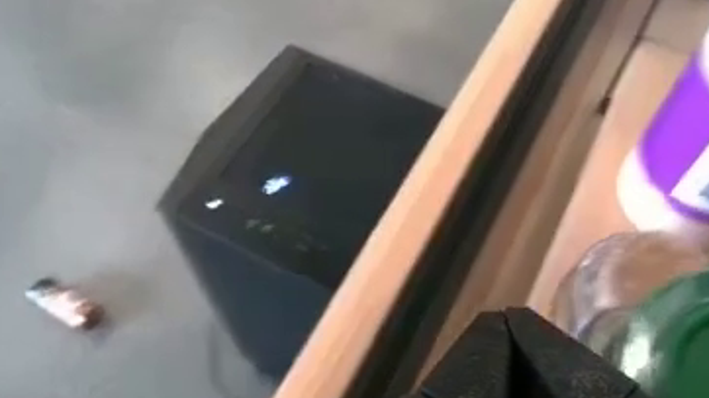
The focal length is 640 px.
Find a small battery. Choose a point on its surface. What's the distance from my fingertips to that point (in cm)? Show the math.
Where the fingertips would meet: pixel (499, 336), depth ≈ 11.0 cm
Small battery: pixel (55, 298), depth ≈ 95.3 cm
Ahead = object depth − fingertip depth = 95.3 − 11.0 = 84.3 cm
Right of the fingertips ≈ -59.2 cm
Down from the fingertips ≈ 9.2 cm
Total distance = √(ahead² + right² + down²) = √(84.3² + (-59.2)² + 9.2²) = 103.4 cm
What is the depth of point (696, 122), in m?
0.181
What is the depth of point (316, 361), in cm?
22.0
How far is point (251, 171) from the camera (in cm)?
54.7
